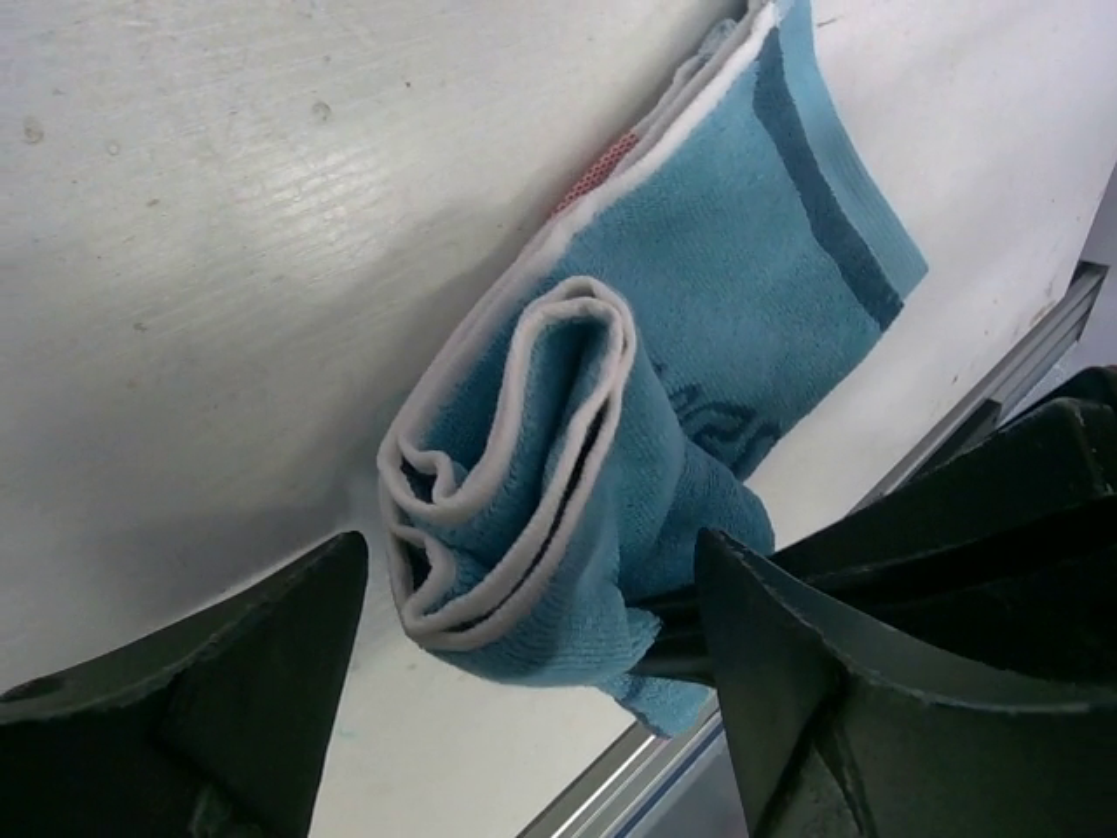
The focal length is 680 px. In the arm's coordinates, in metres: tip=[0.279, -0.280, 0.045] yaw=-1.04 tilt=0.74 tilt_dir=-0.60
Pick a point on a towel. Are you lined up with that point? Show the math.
Towel: at (726, 262)
Where the gripper would land if it went straight down: (532, 536)
Error right in the picture ≈ 0.083 m
Error up in the picture ≈ 0.039 m
Picture right, in the arm's axes = (cos(yaw), sin(yaw)) = (cos(-1.04), sin(-1.04)) = (0.506, -0.862)
Picture up, in the arm's axes = (-sin(yaw), cos(yaw)) = (0.862, 0.506)
Move = error right * picture right + error up * picture up = 0.083 * (0.506, -0.862) + 0.039 * (0.862, 0.506) = (0.076, -0.052) m
Target = tip + move = (0.279, -0.280) + (0.076, -0.052) = (0.355, -0.332) m
Length of the move = sqrt(0.076^2 + (-0.052)^2) = 0.092 m
Lined up (within 0.02 m)? 0.092 >= 0.02, so no
